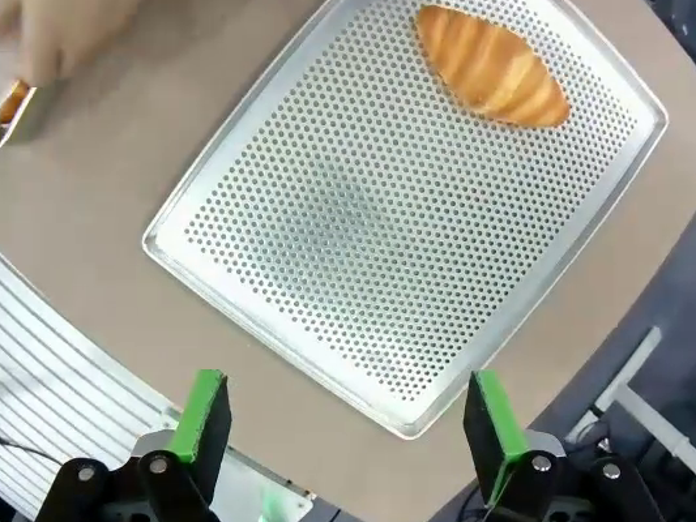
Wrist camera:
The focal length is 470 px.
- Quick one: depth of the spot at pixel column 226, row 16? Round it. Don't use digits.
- thirty-five centimetres
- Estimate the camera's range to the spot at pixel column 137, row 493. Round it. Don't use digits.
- eight centimetres
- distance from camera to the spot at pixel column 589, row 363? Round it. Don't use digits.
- one hundred forty-five centimetres
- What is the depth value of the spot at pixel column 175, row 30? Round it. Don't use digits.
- thirty-five centimetres
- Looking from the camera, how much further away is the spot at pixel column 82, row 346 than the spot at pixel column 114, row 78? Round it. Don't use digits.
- nineteen centimetres
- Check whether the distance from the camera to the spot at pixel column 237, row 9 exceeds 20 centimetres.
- yes
